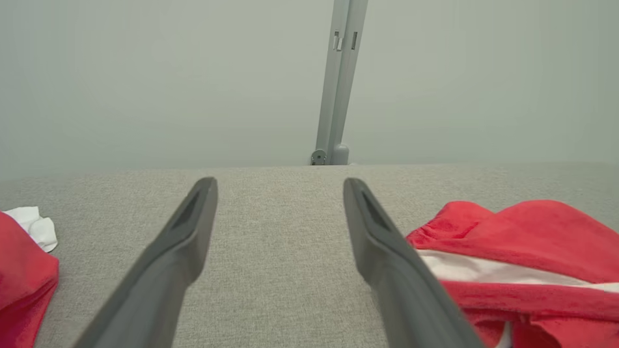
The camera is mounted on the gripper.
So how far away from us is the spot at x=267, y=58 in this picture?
I'd estimate 626 mm.
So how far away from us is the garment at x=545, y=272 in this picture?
I'd estimate 215 mm.
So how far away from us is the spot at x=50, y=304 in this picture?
I'd estimate 210 mm.
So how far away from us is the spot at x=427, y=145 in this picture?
I'd estimate 845 mm.
